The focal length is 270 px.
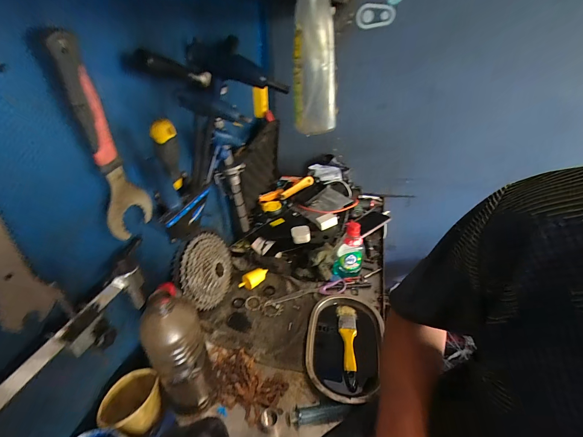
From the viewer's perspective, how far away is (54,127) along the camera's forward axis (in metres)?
0.304

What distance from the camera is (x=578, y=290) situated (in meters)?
0.162

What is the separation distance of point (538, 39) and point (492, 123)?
0.232 meters

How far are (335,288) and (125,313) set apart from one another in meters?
0.451

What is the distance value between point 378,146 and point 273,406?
0.815 meters

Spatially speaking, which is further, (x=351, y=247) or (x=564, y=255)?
(x=351, y=247)

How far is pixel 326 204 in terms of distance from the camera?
874mm

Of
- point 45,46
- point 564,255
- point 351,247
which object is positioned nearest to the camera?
point 564,255

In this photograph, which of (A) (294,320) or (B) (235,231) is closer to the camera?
(A) (294,320)

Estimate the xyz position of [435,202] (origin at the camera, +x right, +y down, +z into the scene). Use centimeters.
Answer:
(54.7, -5.9, 102.8)

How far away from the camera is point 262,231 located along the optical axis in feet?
2.570

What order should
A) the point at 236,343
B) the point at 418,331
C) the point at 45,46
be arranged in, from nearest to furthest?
the point at 45,46
the point at 418,331
the point at 236,343

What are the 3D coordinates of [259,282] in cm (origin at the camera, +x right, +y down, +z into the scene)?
(-8.2, 16.3, 68.7)

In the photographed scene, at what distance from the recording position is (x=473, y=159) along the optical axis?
3.065 ft

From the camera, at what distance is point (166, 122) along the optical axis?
356mm

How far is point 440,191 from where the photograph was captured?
99.6 centimetres

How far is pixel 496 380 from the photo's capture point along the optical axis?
21.1cm

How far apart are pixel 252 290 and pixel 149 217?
1.095 ft

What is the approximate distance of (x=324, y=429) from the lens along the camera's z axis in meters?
0.453

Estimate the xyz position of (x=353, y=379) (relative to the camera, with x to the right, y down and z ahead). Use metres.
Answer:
(0.117, 0.303, 0.507)

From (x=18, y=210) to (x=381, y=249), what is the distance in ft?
2.502

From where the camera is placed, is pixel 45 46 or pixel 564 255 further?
pixel 45 46

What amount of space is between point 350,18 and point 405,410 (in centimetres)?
90.3
